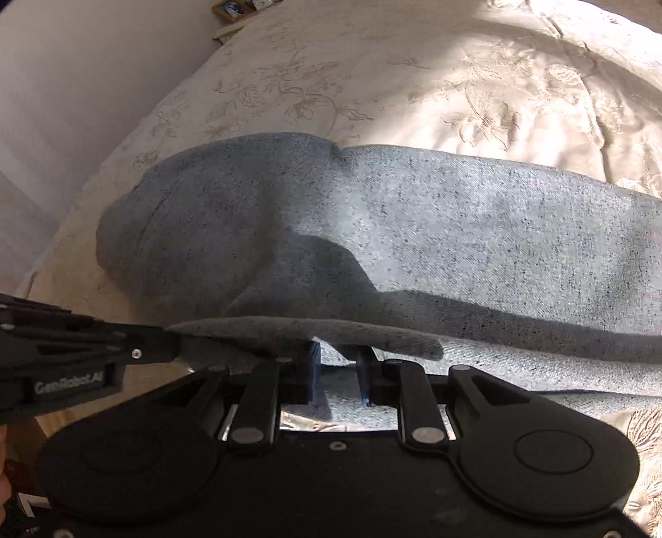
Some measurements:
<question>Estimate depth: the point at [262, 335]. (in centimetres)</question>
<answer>15.0</answer>
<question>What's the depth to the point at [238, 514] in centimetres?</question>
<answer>3.6</answer>
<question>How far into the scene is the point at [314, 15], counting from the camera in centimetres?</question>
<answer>61.1</answer>
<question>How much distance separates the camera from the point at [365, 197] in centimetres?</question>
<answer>24.5</answer>
